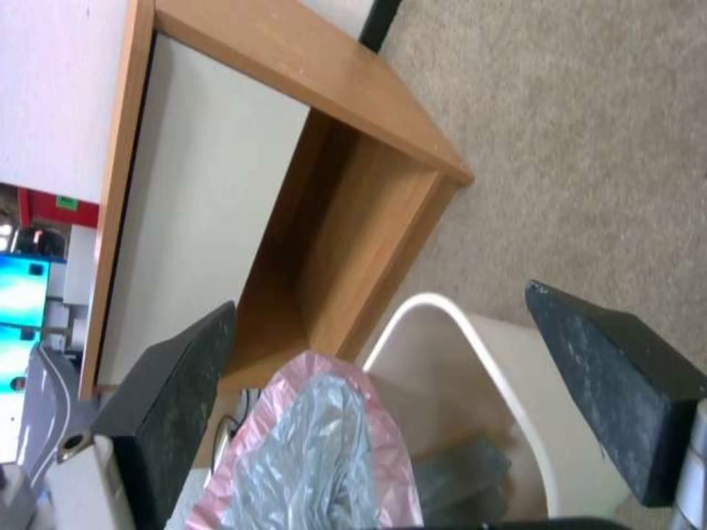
The point at (x=459, y=189) — depth?
56.6cm.
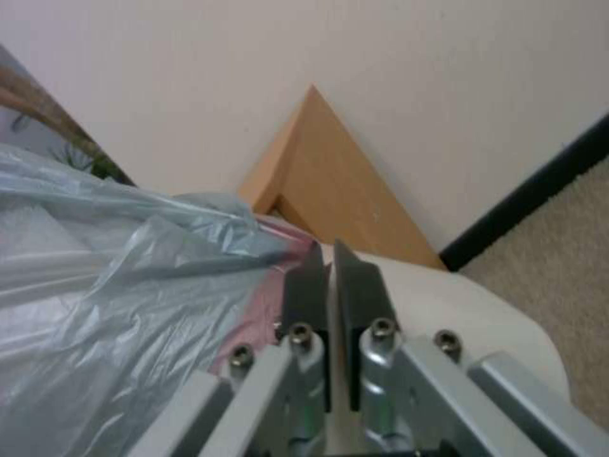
The point at (x=399, y=231) — depth?
51.6cm.
